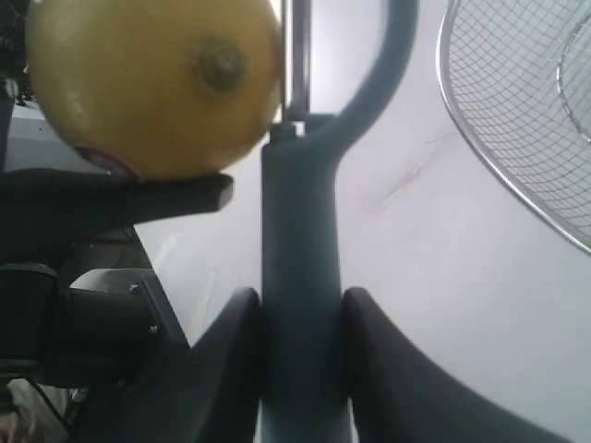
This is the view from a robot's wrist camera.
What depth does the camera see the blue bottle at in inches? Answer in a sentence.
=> I can't answer that: there isn't a blue bottle in the photo.
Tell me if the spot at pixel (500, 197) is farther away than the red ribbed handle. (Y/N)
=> The camera can't see the red ribbed handle from here.
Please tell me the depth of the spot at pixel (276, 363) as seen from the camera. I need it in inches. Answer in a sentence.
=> It's 4.0 in away.
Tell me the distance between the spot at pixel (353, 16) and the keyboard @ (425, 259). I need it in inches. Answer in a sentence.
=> I don't see a keyboard.
